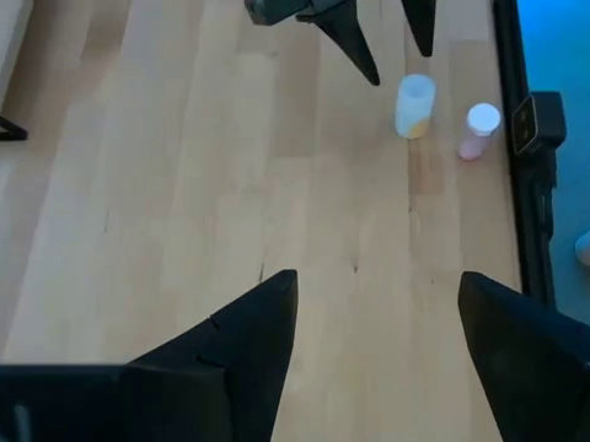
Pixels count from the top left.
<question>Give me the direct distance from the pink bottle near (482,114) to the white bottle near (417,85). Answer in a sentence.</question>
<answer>The Euclidean distance from the pink bottle near (482,114) to the white bottle near (417,85) measures 6 cm.</answer>
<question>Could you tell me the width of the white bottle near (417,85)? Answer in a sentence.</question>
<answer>Side to side, the width of the white bottle near (417,85) is about 3 cm.</answer>
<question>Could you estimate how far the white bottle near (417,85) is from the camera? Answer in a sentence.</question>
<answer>The distance from the camera to the white bottle near (417,85) is 35 cm.</answer>
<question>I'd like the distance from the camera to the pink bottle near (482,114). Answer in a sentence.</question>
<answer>The pink bottle near (482,114) sits 33 cm from the camera.</answer>
